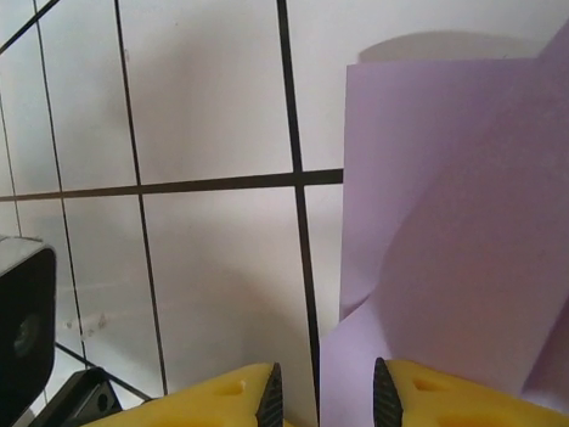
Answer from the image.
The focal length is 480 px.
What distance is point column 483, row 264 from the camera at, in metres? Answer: 0.10m.
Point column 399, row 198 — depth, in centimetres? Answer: 11cm.
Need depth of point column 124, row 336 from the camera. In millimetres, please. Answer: 245mm.
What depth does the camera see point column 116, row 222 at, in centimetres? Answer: 23cm.
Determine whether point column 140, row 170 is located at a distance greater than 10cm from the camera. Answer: Yep.
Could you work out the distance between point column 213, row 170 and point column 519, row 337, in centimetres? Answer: 11cm.
